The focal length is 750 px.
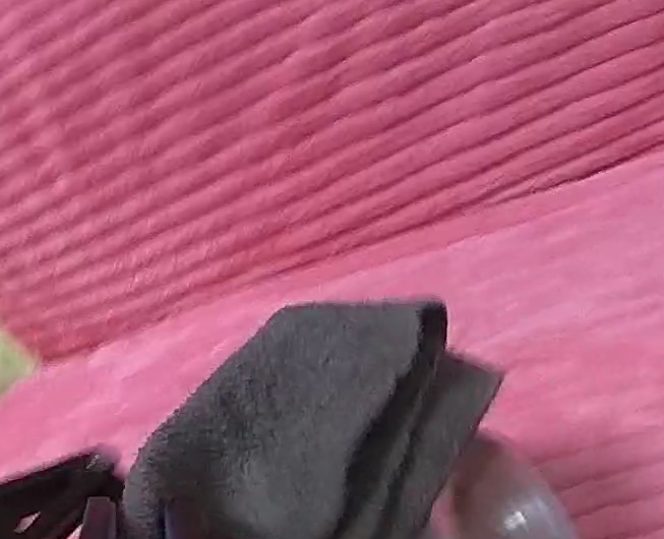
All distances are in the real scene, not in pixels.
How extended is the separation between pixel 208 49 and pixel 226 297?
0.190m

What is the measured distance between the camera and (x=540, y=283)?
428 mm

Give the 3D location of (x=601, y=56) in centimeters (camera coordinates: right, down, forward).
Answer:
(19.5, -14.8, 49.8)

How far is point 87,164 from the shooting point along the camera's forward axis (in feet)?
1.791

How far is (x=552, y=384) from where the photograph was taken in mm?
340

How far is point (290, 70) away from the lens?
0.509 meters

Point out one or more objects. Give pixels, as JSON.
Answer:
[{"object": "folded grey cloth", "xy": [318, 430]}, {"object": "jar", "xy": [527, 532]}]

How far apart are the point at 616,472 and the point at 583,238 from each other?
8.40 inches

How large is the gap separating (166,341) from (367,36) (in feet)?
0.876

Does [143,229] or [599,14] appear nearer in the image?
[599,14]

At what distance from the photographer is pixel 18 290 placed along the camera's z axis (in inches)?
23.69

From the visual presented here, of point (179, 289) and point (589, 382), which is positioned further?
point (179, 289)

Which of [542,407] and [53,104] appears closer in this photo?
[542,407]

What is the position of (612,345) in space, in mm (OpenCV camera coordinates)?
(137, 33, 348)

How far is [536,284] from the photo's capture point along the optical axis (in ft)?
1.414

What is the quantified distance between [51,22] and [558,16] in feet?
1.172

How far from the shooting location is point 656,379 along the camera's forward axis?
0.312m

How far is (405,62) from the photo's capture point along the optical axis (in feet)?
1.654
